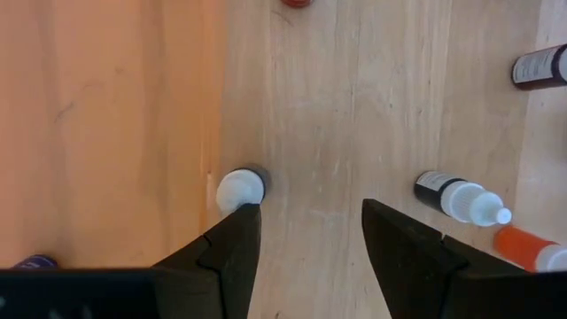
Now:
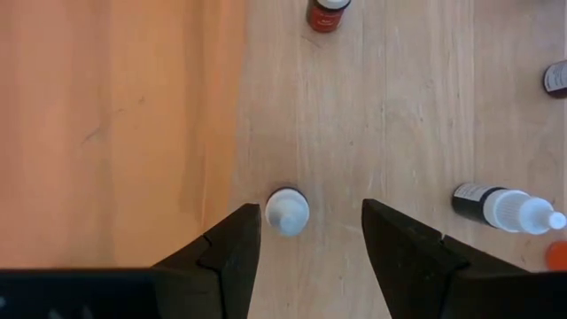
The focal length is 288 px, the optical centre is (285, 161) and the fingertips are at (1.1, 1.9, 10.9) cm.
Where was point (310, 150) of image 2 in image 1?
[277, 132]
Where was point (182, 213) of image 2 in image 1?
[142, 198]
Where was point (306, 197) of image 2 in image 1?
[270, 180]
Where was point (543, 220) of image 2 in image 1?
[492, 214]
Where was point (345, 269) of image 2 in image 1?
[308, 252]
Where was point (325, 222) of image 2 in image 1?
[290, 207]
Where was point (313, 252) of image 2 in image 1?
[277, 235]
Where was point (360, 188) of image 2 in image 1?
[326, 172]
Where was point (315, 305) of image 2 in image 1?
[278, 285]
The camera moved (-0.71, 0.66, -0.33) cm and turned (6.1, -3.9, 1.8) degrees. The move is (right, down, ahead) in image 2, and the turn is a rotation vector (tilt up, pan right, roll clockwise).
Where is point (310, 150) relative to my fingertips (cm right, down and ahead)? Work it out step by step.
Match in image 1: (277, 132)
Lens distortion: small
With the camera's turn undone = (277, 132) rotated by (-6.1, 3.9, -1.8) degrees = (296, 163)
Parallax in x = 296 - 310 = -14 px
Pixels from centre = 296 - 285 = 11 px
Depth = (focal length * move right - pixels from centre * move ahead) / parallax = (288 * (-0.71) - 11 * (-0.33)) / (-14) = (-204.48 - (-3.63)) / (-14) = -200.85 / (-14) = 14.3 cm
Right of the camera = (x - centre x) * depth / focal length = (310 - 285) * 14.3 / 288 = 1.2 cm
Down from the camera = (y - centre y) * depth / focal length = (150 - 161) * 14.3 / 288 = -0.5 cm
Offset = (right, down, depth) - fingertips = (1.2, -0.5, 14.3) - (1.1, 1.9, 10.9) = (0.1, -2.4, 3.4) cm
Is that point where the fingertips would close? no
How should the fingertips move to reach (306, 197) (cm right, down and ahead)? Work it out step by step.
Match in image 1: (270, 180)
Lens distortion: small
With the camera's turn undone = (270, 180) rotated by (-6.1, 3.9, -1.8) degrees = (291, 211)
Parallax in x = 291 - 306 = -15 px
Pixels from centre = 291 - 285 = 6 px
Depth = (focal length * move right - pixels from centre * move ahead) / parallax = (288 * (-0.71) - 6 * (-0.33)) / (-15) = (-204.48 - (-1.98)) / (-15) = -202.5 / (-15) = 13.5 cm
Right of the camera = (x - centre x) * depth / focal length = (306 - 285) * 13.5 / 288 = 1.0 cm
Down from the camera = (y - centre y) * depth / focal length = (197 - 161) * 13.5 / 288 = 1.7 cm
Offset = (right, down, depth) - fingertips = (1.0, 1.7, 13.5) - (1.1, 1.9, 10.9) = (-0.1, -0.2, 2.6) cm
Is that point where the fingertips would close? no
